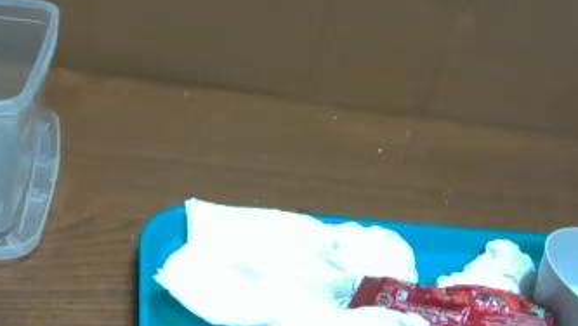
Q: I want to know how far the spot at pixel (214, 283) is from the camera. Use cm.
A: 31.7 cm
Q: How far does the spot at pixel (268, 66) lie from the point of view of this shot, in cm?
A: 62.0 cm
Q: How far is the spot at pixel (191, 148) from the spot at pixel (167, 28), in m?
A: 0.158 m
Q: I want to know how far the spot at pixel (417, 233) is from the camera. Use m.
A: 0.443 m
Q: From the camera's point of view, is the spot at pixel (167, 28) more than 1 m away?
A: No
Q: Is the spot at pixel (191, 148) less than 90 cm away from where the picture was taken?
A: Yes
